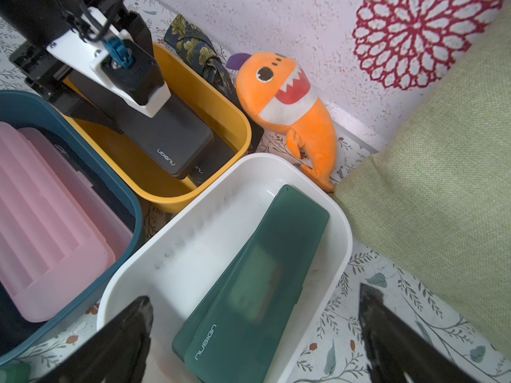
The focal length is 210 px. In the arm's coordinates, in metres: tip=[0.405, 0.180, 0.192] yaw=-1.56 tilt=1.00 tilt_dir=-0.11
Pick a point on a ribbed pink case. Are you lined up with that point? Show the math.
Ribbed pink case: pixel (24, 211)
Where the gripper would land if lowered straight down: (231, 315)
Gap right in the image ≈ -0.203 m
Gap up in the image ≈ 0.077 m
Image right, in the arm's axes = (cos(yaw), sin(yaw)) = (cos(-1.56), sin(-1.56)) = (0.011, -1.000)
Image up, in the arm's axes = (-sin(yaw), cos(yaw)) = (1.000, 0.011)
Move = gap right × image right + gap up × image up = -0.203 × (0.011, -1.000) + 0.077 × (1.000, 0.011) = (0.075, 0.204) m
Goal = tip + move = (0.405, 0.180) + (0.075, 0.204) = (0.480, 0.384) m
Distance to move = √(0.075² + 0.204²) = 0.217 m
Lined up (within 0.02 m)? 0.217 ≥ 0.02, so no
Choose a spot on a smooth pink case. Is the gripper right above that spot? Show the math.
Smooth pink case: pixel (110, 225)
Where the gripper would land if lowered straight down: (231, 315)
Gap right in the image ≈ -0.135 m
Gap up in the image ≈ 0.077 m
Image right, in the arm's axes = (cos(yaw), sin(yaw)) = (cos(-1.56), sin(-1.56)) = (0.011, -1.000)
Image up, in the arm's axes = (-sin(yaw), cos(yaw)) = (1.000, 0.011)
Move = gap right × image right + gap up × image up = -0.135 × (0.011, -1.000) + 0.077 × (1.000, 0.011) = (0.076, 0.136) m
Goal = tip + move = (0.405, 0.180) + (0.076, 0.136) = (0.481, 0.316) m
Distance to move = √(0.076² + 0.136²) = 0.156 m
Lined up (within 0.02 m)? 0.156 ≥ 0.02, so no
